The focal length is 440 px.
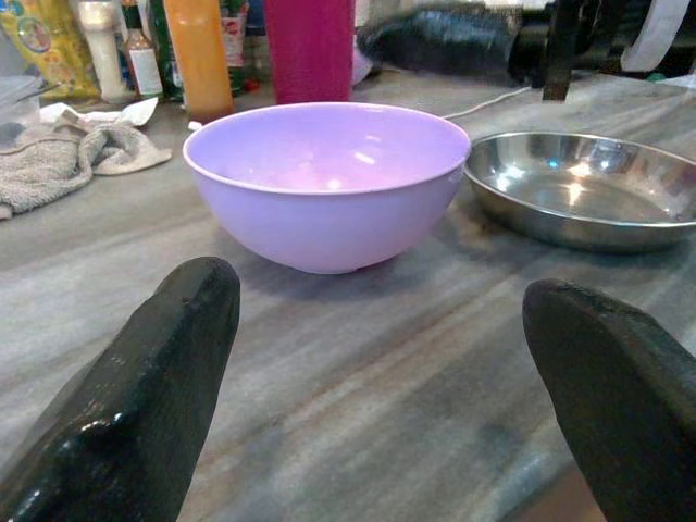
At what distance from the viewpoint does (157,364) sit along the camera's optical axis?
0.061 meters

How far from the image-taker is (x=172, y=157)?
0.386m

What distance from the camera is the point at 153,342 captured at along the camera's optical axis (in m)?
0.064

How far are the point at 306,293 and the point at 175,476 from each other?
150 mm

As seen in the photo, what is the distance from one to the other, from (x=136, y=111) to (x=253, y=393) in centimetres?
40.9

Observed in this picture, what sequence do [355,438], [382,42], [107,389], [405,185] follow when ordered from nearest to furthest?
[107,389] < [355,438] < [405,185] < [382,42]

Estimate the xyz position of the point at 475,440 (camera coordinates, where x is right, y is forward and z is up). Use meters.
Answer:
(0.042, 0.149, -0.062)

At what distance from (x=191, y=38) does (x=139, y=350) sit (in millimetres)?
435

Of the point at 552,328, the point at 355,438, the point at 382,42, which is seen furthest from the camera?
the point at 382,42

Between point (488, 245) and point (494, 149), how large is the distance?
9.9 cm

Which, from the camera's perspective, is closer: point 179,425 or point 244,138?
point 179,425

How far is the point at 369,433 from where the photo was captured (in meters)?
0.151

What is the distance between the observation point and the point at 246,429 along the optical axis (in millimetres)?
152

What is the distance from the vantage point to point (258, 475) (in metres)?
0.138

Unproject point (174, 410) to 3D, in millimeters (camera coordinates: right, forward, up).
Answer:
(-26, 65, -22)

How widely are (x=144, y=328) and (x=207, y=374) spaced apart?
0.056ft

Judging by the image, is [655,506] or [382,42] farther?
[382,42]

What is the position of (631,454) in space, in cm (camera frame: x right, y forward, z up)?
(4.2, 6.6, -2.9)

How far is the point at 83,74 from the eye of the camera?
523mm

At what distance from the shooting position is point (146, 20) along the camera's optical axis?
0.493 metres

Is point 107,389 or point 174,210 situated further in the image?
point 174,210

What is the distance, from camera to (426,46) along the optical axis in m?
0.189

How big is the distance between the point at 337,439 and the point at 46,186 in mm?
283
